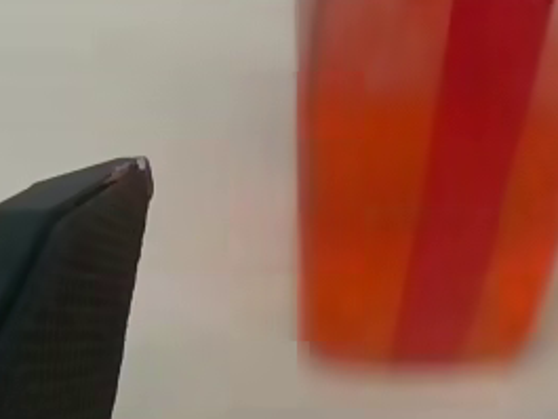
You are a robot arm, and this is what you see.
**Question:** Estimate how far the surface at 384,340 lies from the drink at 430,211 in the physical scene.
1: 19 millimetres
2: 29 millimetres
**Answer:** 2

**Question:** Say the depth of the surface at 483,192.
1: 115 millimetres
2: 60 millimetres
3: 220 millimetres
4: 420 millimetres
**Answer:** 1

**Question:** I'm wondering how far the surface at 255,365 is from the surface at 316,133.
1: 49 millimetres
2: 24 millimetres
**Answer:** 1

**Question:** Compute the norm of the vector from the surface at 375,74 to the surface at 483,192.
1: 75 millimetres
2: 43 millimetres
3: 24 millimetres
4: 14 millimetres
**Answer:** 3

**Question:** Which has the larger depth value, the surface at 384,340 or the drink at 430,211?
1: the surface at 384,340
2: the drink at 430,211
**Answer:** 1

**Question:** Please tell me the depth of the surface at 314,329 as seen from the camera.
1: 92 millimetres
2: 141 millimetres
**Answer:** 2

